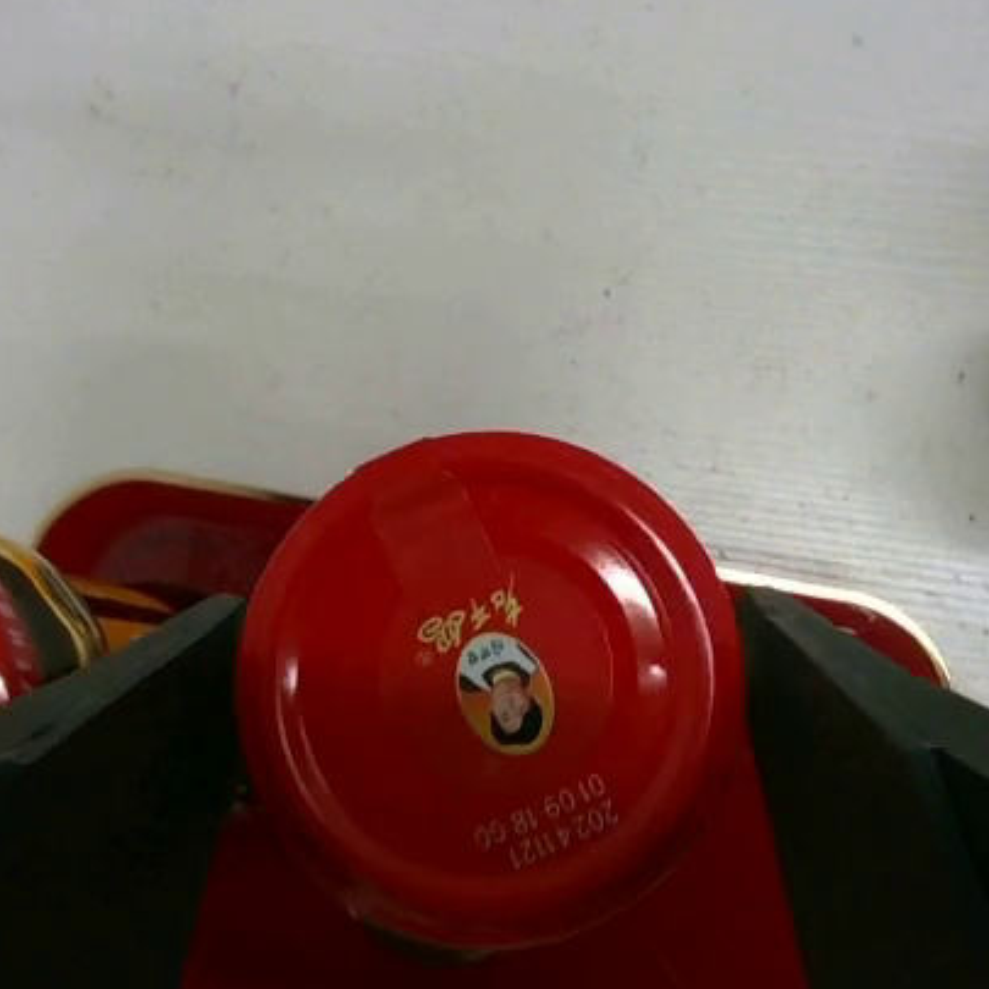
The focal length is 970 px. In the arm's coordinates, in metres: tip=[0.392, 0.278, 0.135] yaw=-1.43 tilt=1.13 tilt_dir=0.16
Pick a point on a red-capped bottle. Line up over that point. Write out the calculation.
Red-capped bottle: pixel (484, 689)
Spot straight below the gripper: (492, 614)
Error right in the image ≈ 0.001 m
Error up in the image ≈ -0.013 m
Image right, in the arm's axes = (cos(yaw), sin(yaw)) = (cos(-1.43), sin(-1.43)) = (0.140, -0.990)
Image up, in the arm's axes = (-sin(yaw), cos(yaw)) = (0.990, 0.140)
Move = error right × image right + error up × image up = 0.001 × (0.140, -0.990) + (-0.013) × (0.990, 0.140) = (-0.013, -0.003) m
New position = tip + move = (0.392, 0.278) + (-0.013, -0.003) = (0.379, 0.275) m
Length of the move = √((-0.013)² + (-0.003)²) = 0.013 m
Lined up already (within 0.02 m)? 0.013 < 0.02, so yes
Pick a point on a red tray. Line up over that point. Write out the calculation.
Red tray: pixel (150, 536)
Spot straight below the gripper: (492, 614)
Error right in the image ≈ -0.101 m
Error up in the image ≈ 0.036 m
Image right, in the arm's axes = (cos(yaw), sin(yaw)) = (cos(-1.43), sin(-1.43)) = (0.140, -0.990)
Image up, in the arm's axes = (-sin(yaw), cos(yaw)) = (0.990, 0.140)
Move = error right × image right + error up × image up = -0.101 × (0.140, -0.990) + 0.036 × (0.990, 0.140) = (0.021, 0.105) m
New position = tip + move = (0.392, 0.278) + (0.021, 0.105) = (0.413, 0.383) m
Length of the move = √(0.021² + 0.105²) = 0.107 m
Lined up already (within 0.02 m)? 0.107 ≥ 0.02, so no
